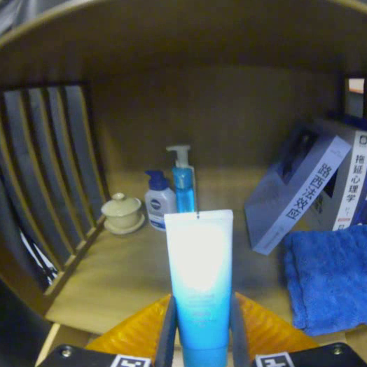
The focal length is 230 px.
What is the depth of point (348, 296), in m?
0.226
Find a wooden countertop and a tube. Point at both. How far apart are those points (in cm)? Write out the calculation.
Wooden countertop: at (116, 280), depth ≈ 34.5 cm
Tube: at (199, 288), depth ≈ 12.7 cm
Gap in the image plane ≈ 16.5 cm
Depth gap = 34.5 − 12.7 = 21.8 cm
Distance = √(gap in the image plane² + depth gap²) = √(16.5² + 21.8²) = 27.3 cm
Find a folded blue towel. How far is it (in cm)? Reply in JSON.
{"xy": [343, 276], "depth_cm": 25.4}
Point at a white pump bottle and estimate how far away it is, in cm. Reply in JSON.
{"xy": [160, 202], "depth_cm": 41.8}
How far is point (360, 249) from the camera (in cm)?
28.4
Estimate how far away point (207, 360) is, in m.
0.116
